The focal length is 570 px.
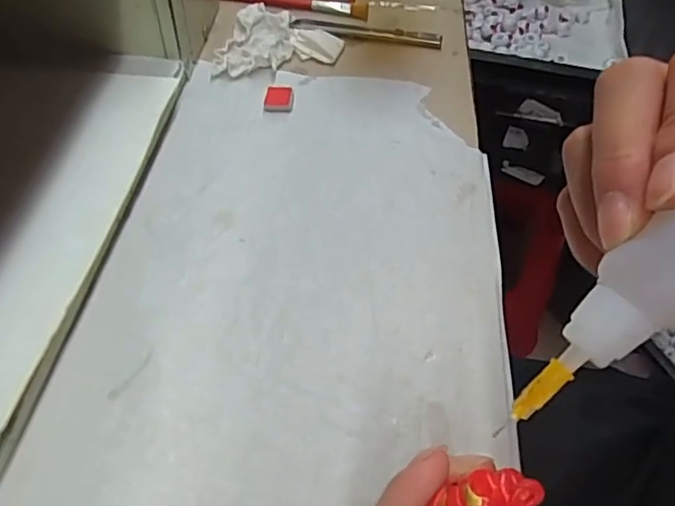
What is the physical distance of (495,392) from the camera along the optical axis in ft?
0.863

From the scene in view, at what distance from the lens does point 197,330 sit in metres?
0.280

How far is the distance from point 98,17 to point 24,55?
0.202 ft

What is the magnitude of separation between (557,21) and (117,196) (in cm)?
89.2

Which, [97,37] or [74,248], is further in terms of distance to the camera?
[97,37]

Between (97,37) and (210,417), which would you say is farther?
(97,37)

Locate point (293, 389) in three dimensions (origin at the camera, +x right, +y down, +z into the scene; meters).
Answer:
(-0.020, 0.063, 0.263)

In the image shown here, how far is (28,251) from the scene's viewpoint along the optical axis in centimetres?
29.4

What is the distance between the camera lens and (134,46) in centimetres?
38.7

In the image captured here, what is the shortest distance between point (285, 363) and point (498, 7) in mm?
909

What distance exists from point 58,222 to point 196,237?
0.072 meters

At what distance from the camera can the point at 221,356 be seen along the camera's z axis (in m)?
0.271

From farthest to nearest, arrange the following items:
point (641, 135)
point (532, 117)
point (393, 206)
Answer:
point (532, 117)
point (393, 206)
point (641, 135)

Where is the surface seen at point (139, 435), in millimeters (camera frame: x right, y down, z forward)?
(-85, 78, 246)

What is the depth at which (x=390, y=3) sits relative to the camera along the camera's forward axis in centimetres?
50.1

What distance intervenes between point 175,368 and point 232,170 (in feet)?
0.465

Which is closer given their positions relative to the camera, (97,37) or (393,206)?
(393,206)

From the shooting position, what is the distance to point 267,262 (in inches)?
12.20

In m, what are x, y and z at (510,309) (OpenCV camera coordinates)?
(0.318, 0.104, 1.036)

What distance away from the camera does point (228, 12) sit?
473 millimetres

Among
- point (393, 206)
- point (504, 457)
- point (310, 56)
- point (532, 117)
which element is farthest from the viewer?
point (532, 117)

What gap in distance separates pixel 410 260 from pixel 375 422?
95 millimetres

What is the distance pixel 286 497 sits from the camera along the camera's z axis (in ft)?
0.772
